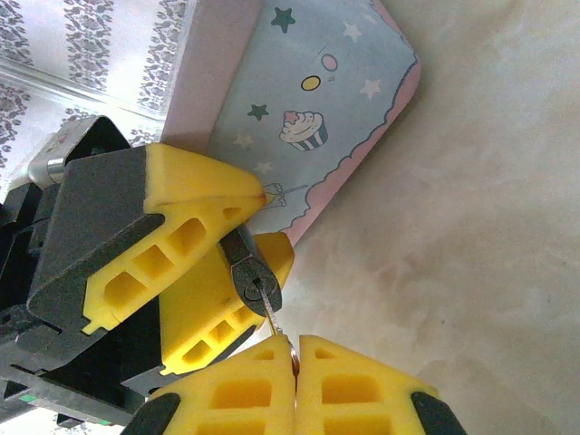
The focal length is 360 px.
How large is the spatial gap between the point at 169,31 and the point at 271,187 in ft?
1.874

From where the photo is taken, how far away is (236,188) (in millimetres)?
110

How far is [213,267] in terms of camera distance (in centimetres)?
13.5

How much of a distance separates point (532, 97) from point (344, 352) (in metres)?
0.081

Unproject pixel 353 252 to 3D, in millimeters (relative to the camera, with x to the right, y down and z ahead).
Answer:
(26, 12, 143)

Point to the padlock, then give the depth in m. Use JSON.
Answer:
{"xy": [252, 279], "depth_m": 0.114}

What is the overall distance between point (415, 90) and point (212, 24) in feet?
0.252

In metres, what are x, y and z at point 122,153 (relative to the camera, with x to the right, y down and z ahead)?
(-0.054, -0.022, 0.114)

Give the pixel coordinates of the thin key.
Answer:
(272, 317)

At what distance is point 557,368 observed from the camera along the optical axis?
0.240 ft

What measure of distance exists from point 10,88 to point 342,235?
0.861 meters

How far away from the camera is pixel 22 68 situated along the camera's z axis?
2.319 ft

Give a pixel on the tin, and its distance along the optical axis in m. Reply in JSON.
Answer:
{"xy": [317, 82], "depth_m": 0.116}

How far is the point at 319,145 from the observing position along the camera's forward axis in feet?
0.439

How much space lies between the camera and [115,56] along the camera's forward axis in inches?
25.98

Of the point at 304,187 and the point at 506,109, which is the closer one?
the point at 506,109

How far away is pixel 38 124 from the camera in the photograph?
0.728m

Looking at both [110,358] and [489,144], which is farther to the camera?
[110,358]

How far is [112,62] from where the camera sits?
677 millimetres

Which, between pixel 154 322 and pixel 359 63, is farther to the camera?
pixel 154 322
